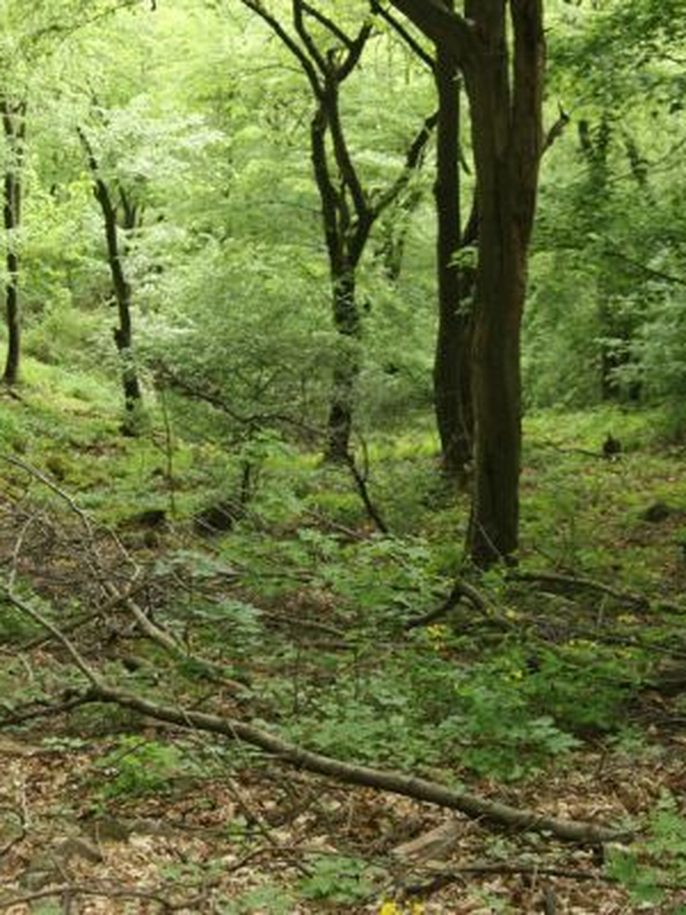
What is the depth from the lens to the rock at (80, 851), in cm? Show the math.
Opposite edges: (57, 849), (104, 856)
Actual span parallel to the image plane ≈ 19.0 cm
Span in the image = √((104 − 57)² + (856 − 849)²) = 48 px
Focal length ≈ 1010 px
Distance = focal length × actual span / span in the image = 1010 × 19.0 / 48 = 399.8 cm
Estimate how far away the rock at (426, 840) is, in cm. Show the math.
Opposite edges: (397, 859), (469, 823)
Actual span parallel to the image plane ≈ 31.8 cm
Span in the image = √((469 − 397)² + (859 − 823)²) = 80 px
Distance = focal length × actual span / span in the image = 1010 × 31.8 / 80 = 401.5 cm
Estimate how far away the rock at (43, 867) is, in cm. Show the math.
Opposite edges: (19, 881), (67, 859)
Actual span parallel to the image plane ≈ 20.0 cm
Span in the image = √((67 − 19)² + (881 − 859)²) = 53 px
Distance = focal length × actual span / span in the image = 1010 × 20.0 / 53 = 381.1 cm
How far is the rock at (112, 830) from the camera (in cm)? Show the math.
Opposite edges: (87, 830), (134, 830)
Actual span parallel to the image plane ≈ 19.8 cm
Span in the image = 134 − 87 = 47 px
Distance = focal length × actual span / span in the image = 1010 × 19.8 / 47 = 425.5 cm
